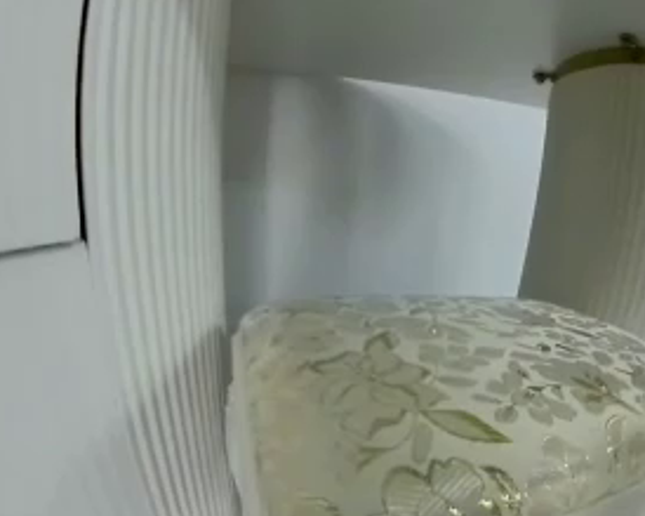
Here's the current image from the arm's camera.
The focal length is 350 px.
Input: Could you estimate how far the spot at (333, 236) is from the camera? (Unit: centimeters)
Output: ~70.0cm.
Input: How far back from the lens is the spot at (521, 448)? (Unit: centimeters)
Output: ~9.7cm.
Input: What's the straight distance from the spot at (488, 437) over to the spot at (639, 458)? (Unit: centimeters)
Output: ~7.7cm.
Input: Check which of the spot at (469, 184) and the spot at (488, 437) is farther from the camera.
Output: The spot at (469, 184).
Input: Is the spot at (250, 274) set back farther from the camera than the spot at (639, 458)? Return a boolean.
Output: True
Input: What's the distance to the spot at (377, 177) from the camera position? (Unit: centimeters)
Output: ~69.1cm.
Input: How distant is the spot at (521, 448) from the spot at (250, 274)? (Unit: centimeters)
Output: ~61.8cm.
